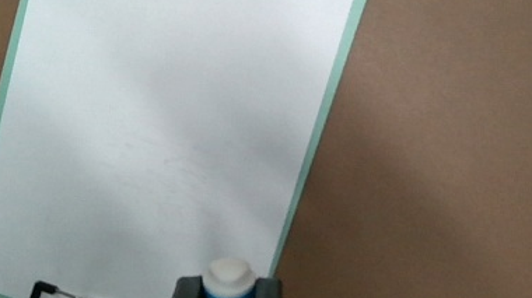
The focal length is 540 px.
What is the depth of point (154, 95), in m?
0.365
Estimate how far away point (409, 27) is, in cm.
34.8
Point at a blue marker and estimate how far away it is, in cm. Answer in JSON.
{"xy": [228, 281], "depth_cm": 14.6}
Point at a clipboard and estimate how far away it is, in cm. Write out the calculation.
Position in the image: (185, 27)
Edge pixels: (3, 71), (309, 166)
Apparent span = √((309 - 3)² + (166 - 71)²) = 320 px
Actual span ≈ 22.1 cm
Distance = focal length × actual span / apparent span = 540 × 22.1 / 320 = 37.3 cm
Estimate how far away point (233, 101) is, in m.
0.361
